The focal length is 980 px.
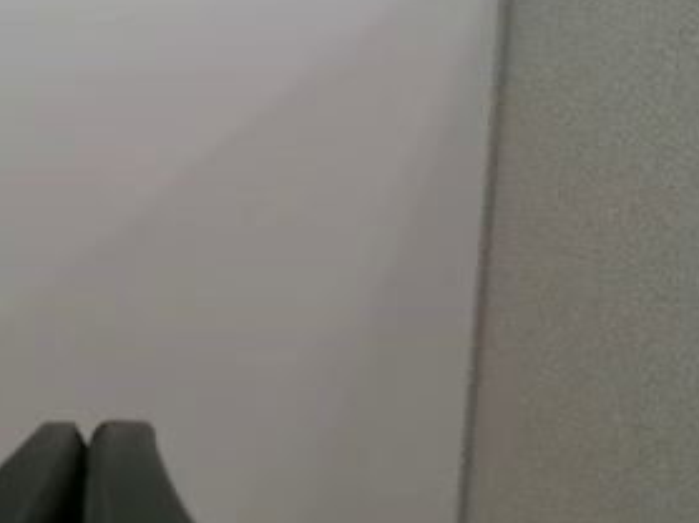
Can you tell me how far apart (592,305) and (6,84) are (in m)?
0.324

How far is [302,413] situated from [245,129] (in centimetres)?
17.5

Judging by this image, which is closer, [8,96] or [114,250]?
[8,96]

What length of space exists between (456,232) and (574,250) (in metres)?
0.076

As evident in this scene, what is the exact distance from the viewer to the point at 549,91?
0.549 metres

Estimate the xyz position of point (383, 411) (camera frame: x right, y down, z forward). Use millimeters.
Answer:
(19, 90, 608)

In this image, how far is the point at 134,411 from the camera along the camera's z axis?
1.757 feet

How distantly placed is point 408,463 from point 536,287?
0.140 metres

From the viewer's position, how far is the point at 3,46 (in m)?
0.451

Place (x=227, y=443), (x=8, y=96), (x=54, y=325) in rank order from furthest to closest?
1. (x=227, y=443)
2. (x=54, y=325)
3. (x=8, y=96)

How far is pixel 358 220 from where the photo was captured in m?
0.565

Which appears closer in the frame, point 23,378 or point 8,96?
point 8,96

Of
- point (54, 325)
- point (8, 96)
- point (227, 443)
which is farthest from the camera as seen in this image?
point (227, 443)

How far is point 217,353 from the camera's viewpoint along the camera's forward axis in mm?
549

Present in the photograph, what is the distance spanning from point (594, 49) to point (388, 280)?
0.172 m

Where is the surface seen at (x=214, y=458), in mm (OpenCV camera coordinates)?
(-79, 114, 567)

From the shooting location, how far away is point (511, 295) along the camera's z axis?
59.9cm

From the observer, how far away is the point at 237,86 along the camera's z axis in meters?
0.511

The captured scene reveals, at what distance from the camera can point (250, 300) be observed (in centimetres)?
54.8

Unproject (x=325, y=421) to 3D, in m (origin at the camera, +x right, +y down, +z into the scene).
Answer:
(-0.016, 0.095, 0.593)

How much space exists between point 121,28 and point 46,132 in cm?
6.4

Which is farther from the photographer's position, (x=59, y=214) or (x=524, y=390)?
(x=524, y=390)

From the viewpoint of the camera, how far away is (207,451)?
0.563 meters
